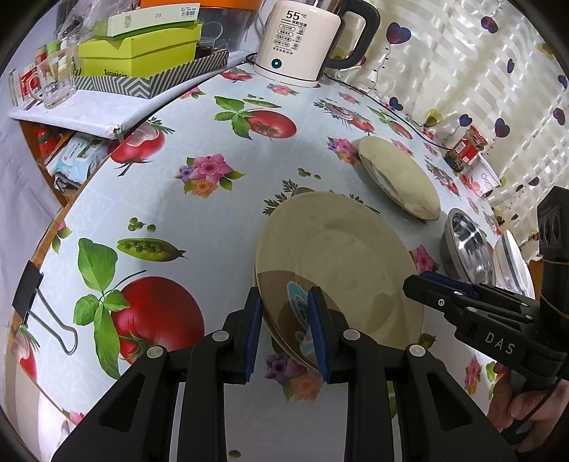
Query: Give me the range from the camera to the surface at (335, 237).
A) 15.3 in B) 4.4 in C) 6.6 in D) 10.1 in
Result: C) 6.6 in
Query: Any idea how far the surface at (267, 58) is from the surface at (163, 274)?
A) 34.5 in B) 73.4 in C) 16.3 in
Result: C) 16.3 in
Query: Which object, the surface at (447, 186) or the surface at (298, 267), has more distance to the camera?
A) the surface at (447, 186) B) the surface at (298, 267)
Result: A) the surface at (447, 186)
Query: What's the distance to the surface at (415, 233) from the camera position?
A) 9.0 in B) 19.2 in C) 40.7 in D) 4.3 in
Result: A) 9.0 in
